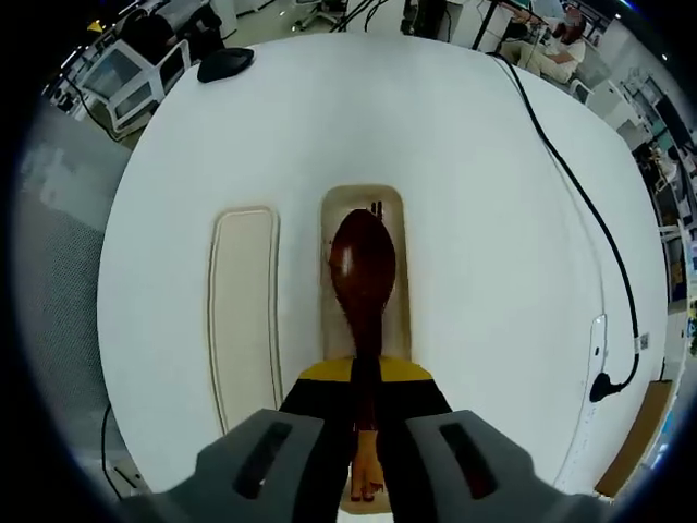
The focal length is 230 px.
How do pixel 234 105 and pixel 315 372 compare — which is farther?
pixel 234 105

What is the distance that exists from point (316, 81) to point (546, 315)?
1.068 ft

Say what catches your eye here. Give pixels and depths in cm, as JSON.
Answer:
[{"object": "beige cutlery case", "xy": [403, 286], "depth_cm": 14.8}, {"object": "dark reddish-brown wooden spoon", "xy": [364, 262], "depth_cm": 13.3}]

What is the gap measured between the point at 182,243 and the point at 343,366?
0.538ft

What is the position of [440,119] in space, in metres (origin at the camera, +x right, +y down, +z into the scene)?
(0.079, -0.132, 0.188)

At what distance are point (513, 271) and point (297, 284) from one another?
0.531ft

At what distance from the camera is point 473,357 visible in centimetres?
13.7

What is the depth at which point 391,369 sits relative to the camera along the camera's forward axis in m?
0.092

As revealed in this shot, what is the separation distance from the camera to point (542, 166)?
183 mm

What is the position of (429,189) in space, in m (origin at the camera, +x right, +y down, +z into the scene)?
(0.054, -0.051, 0.167)

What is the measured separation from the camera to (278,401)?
12.6 centimetres

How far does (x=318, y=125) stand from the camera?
180 millimetres

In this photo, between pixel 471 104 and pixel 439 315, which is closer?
pixel 439 315

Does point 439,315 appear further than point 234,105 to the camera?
No

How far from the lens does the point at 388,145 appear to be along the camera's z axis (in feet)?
0.577

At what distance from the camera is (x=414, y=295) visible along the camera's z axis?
14.7cm

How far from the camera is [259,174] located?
0.167 m

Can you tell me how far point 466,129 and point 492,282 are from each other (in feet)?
0.492
